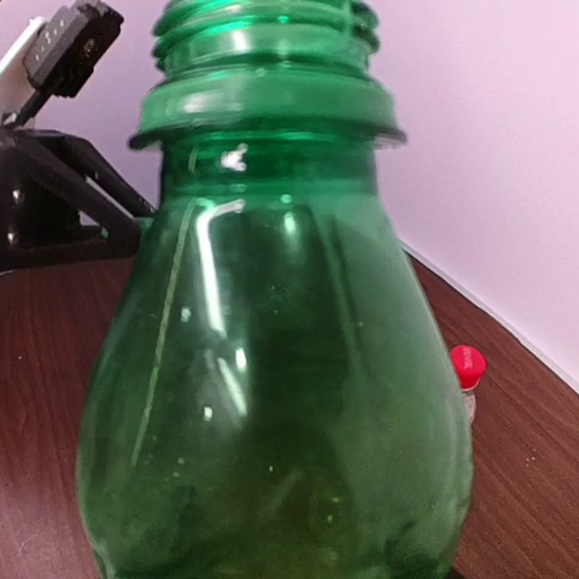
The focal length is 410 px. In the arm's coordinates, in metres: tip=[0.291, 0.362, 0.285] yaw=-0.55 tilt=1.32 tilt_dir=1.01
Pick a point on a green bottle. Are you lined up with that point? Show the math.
Green bottle: at (274, 431)
Going straight down, the gripper lands at: (280, 506)
Gap right in the picture ~ -0.003 m
Gap up in the picture ~ -0.014 m, ignoring height (the point only appears above the landing spot because of the viewpoint)
Picture right, in the arm's axes = (cos(yaw), sin(yaw)) = (cos(-0.55), sin(-0.55)) = (0.853, -0.523)
Picture up, in the arm's axes = (-sin(yaw), cos(yaw)) = (0.523, 0.853)
Move = gap right * picture right + gap up * picture up = -0.003 * (0.853, -0.523) + (-0.014) * (0.523, 0.853) = (-0.010, -0.010) m
New position = tip + move = (0.291, 0.362) + (-0.010, -0.010) = (0.281, 0.352) m
Distance to move = sqrt((-0.010)**2 + (-0.010)**2) = 0.014 m
Lined up (within 0.02 m)? 0.014 < 0.02, so yes
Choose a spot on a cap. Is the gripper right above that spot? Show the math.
Cap: at (469, 364)
Going straight down, the gripper lands at: (280, 506)
Gap right in the picture ~ 0.144 m
Gap up in the picture ~ 0.139 m
Picture right, in the arm's axes = (cos(yaw), sin(yaw)) = (cos(-0.55), sin(-0.55)) = (0.853, -0.523)
Picture up, in the arm's axes = (-sin(yaw), cos(yaw)) = (0.523, 0.853)
Move = gap right * picture right + gap up * picture up = 0.144 * (0.853, -0.523) + 0.139 * (0.523, 0.853) = (0.196, 0.043) m
New position = tip + move = (0.291, 0.362) + (0.196, 0.043) = (0.487, 0.405) m
Distance to move = sqrt(0.196**2 + 0.043**2) = 0.201 m
Lined up (within 0.02 m)? 0.201 >= 0.02, so no
